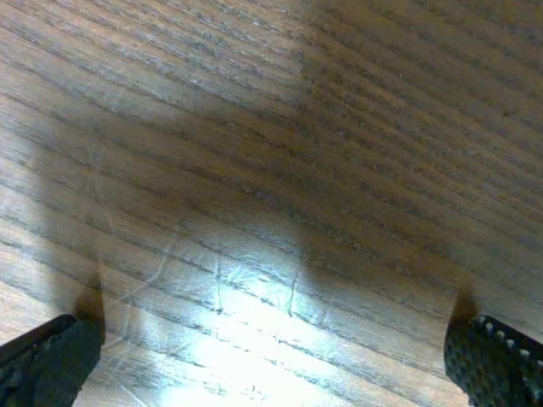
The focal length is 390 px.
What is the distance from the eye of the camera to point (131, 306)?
93 mm

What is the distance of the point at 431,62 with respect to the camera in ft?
0.25

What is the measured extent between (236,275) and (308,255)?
0.056 ft

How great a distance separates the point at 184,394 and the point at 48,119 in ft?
0.24

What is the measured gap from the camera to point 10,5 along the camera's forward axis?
0.242 feet

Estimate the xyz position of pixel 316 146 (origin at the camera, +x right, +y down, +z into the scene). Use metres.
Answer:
(0.009, -0.012, 0.081)

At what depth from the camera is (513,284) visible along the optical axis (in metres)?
0.09

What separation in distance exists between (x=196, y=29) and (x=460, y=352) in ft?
0.31

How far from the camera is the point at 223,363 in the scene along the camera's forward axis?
0.321 feet

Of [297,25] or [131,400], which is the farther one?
[131,400]

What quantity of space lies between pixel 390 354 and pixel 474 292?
0.083ft

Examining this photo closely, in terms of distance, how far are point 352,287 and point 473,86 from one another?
0.05 metres

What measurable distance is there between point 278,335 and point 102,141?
6.0cm

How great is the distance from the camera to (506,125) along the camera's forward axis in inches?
3.10

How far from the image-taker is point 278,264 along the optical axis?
8.9cm

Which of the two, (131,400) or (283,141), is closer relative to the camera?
(283,141)

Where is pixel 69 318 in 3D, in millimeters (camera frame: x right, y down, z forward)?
(-48, 27, 92)

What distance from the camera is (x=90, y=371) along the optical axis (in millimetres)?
97

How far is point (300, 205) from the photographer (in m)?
0.09

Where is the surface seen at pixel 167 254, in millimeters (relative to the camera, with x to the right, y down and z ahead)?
(-23, 12, 89)
